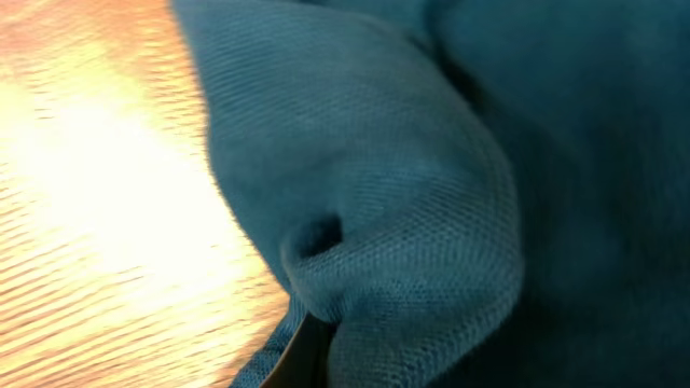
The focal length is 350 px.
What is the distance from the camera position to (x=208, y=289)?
105mm

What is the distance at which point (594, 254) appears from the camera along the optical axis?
0.10m

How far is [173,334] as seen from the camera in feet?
0.35

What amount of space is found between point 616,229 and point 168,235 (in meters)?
0.13

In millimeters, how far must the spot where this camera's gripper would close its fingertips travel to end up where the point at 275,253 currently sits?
25

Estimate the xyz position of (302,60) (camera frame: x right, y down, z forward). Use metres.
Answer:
(-0.011, -0.035, 0.090)

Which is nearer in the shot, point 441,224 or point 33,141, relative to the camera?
point 441,224

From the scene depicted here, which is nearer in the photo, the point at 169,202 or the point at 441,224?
the point at 441,224

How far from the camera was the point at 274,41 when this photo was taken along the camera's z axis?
0.295 ft

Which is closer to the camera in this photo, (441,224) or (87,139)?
(441,224)

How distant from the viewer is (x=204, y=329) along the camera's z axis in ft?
0.35

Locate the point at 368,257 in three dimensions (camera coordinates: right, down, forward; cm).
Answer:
(0.5, 1.3, 7.3)

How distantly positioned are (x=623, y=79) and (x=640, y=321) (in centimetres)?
6.5

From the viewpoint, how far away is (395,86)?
0.280 feet

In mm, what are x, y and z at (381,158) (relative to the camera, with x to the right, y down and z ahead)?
(8, -8, 81)

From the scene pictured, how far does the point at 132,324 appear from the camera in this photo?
10.7 cm

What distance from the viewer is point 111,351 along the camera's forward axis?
0.354ft

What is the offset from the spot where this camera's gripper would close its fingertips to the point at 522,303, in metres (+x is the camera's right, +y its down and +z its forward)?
(0.050, -0.004, 0.001)

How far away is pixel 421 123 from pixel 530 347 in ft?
0.22

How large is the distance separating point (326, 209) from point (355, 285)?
0.86 inches

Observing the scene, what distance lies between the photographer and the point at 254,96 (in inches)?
3.62

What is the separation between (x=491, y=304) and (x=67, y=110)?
126mm

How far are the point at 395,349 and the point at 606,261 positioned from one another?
0.07m

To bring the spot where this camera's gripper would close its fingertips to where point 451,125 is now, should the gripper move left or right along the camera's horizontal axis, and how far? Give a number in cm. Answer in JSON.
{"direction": "right", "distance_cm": 2.6}
